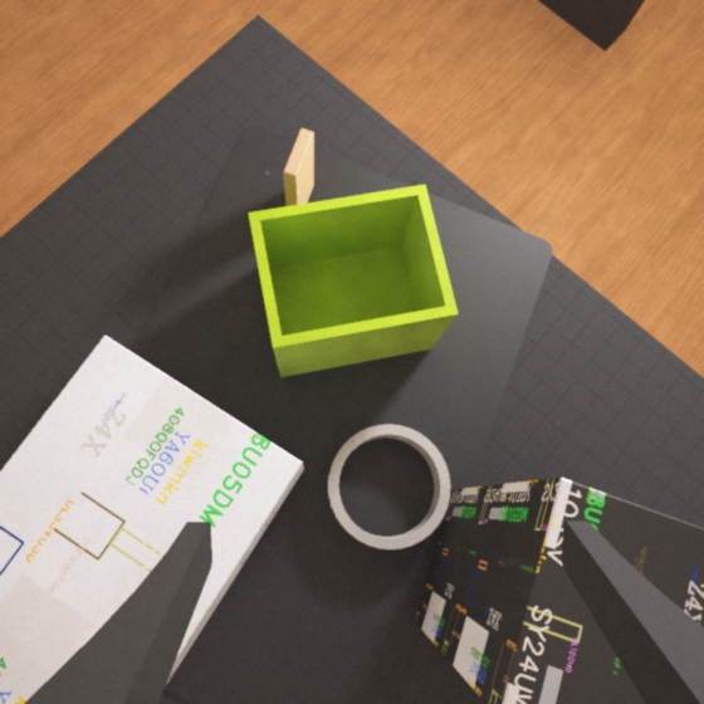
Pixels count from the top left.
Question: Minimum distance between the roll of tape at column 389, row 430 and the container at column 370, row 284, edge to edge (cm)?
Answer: about 5.5 cm

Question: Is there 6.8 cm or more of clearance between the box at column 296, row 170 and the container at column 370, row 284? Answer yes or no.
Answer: no

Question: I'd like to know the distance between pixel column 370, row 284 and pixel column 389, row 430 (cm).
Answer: about 12.5 cm

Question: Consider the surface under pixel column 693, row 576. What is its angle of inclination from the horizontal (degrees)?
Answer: about 0°

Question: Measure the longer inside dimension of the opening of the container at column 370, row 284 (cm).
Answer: about 11.3 cm

